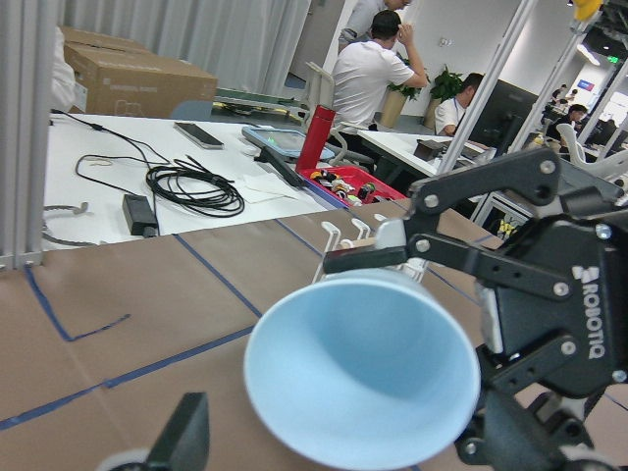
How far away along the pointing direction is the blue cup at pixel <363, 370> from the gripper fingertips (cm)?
5.8 cm from the fingertips.
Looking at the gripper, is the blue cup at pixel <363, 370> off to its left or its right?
I'd say right.
